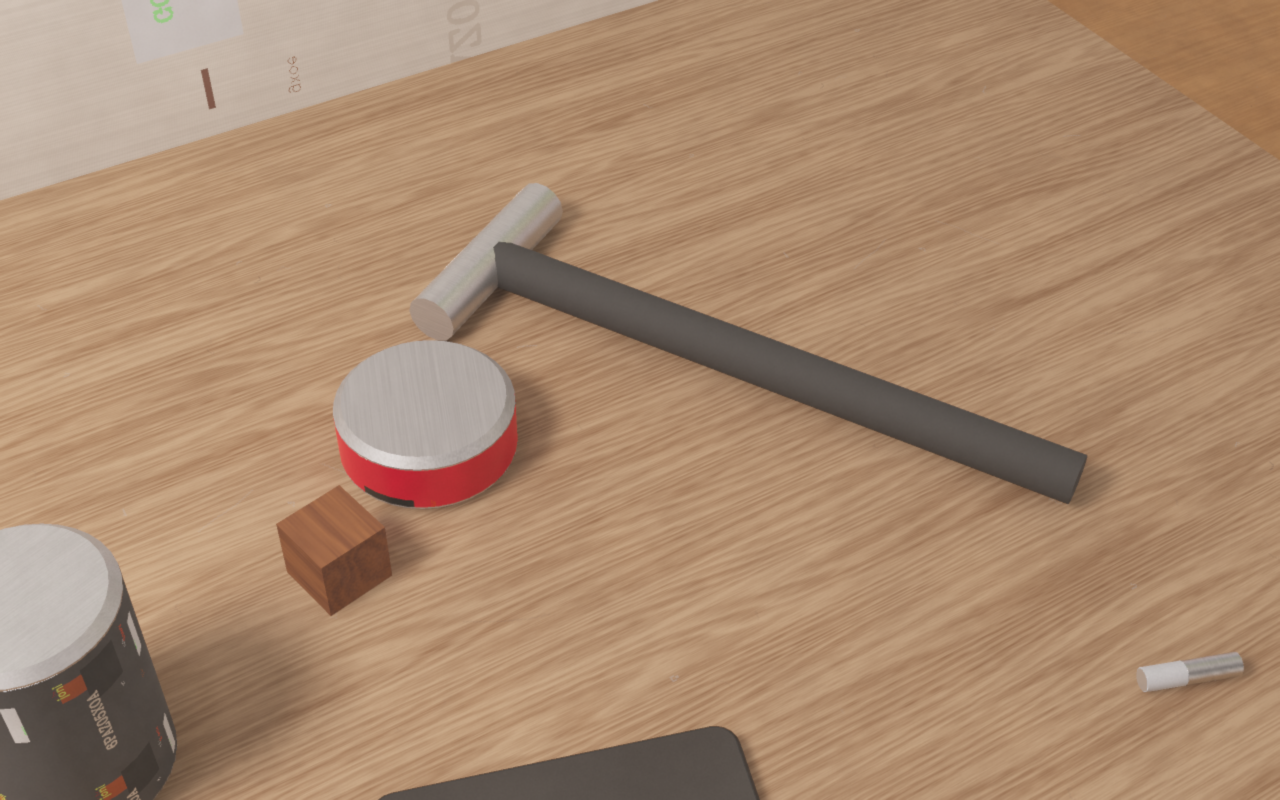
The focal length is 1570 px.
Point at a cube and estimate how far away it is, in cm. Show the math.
Position in the image: (335, 549)
Opposite edges: (306, 505), (364, 593)
Span in the image = sqrt((364 - 306)**2 + (593 - 505)**2) = 105 px
Physical span ~ 4.7 cm
Depth = focal length * physical span / span in the image = 1570 * 4.7 / 105 = 70.3 cm
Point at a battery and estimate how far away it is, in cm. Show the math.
Position in the image: (1189, 671)
Opposite edges: (1137, 680), (1242, 662)
Span in the image = sqrt((1242 - 1137)**2 + (680 - 662)**2) = 107 px
Physical span ~ 4.7 cm
Depth = focal length * physical span / span in the image = 1570 * 4.7 / 107 = 69.0 cm
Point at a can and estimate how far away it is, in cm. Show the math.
Position in the image: (426, 424)
Opposite edges: (336, 432), (515, 417)
Span in the image = sqrt((515 - 336)**2 + (432 - 417)**2) = 180 px
Physical span ~ 8.2 cm
Depth = focal length * physical span / span in the image = 1570 * 8.2 / 180 = 71.5 cm
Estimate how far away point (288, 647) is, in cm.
67.5
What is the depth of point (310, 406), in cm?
77.7
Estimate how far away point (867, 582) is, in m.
0.705
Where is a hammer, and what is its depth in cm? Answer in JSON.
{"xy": [727, 349], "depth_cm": 77.9}
